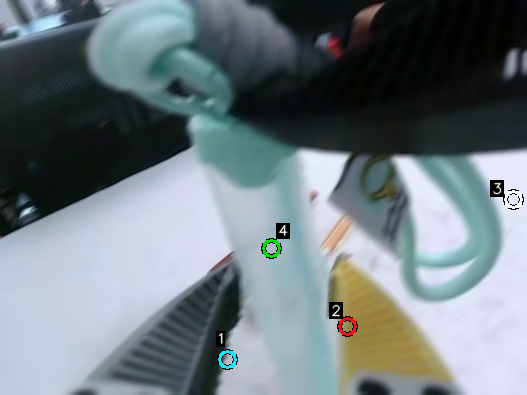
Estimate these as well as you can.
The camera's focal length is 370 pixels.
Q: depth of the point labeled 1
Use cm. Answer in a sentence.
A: The point labeled 1 sits about 28.3 centimeters away.
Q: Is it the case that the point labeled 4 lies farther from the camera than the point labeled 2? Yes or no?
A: yes
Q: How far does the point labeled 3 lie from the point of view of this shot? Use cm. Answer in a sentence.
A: The depth is 34.8 centimeters.
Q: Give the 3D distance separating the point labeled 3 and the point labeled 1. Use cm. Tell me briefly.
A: ~29.5 centimeters
